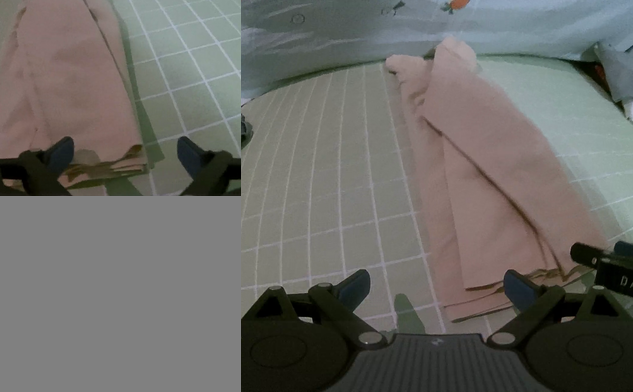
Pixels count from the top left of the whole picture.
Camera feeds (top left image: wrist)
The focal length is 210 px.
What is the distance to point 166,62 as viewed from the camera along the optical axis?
223 mm

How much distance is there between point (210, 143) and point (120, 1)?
0.818ft

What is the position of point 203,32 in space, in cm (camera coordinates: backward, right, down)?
(-24.2, 10.3, -8.1)

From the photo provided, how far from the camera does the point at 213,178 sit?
6.6 cm

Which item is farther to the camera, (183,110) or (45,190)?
(183,110)

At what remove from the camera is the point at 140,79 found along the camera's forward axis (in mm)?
217

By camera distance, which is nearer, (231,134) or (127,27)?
(231,134)

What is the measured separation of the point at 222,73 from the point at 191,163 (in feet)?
0.439

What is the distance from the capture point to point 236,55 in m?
0.212

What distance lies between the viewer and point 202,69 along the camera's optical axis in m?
0.210

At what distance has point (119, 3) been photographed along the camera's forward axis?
30.6 centimetres

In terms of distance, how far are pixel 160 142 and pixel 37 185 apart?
13.0 cm

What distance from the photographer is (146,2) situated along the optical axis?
0.296 metres

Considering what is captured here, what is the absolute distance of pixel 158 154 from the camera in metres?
0.172

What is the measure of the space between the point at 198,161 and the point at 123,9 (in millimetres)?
258

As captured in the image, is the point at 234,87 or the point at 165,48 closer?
the point at 234,87

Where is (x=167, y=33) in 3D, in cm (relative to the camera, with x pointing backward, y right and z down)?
(-25.0, 5.8, -8.0)

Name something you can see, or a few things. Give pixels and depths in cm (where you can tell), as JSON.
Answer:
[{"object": "green grid sheet", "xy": [223, 49], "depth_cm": 22.0}, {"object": "pale pink garment", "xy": [70, 65]}]
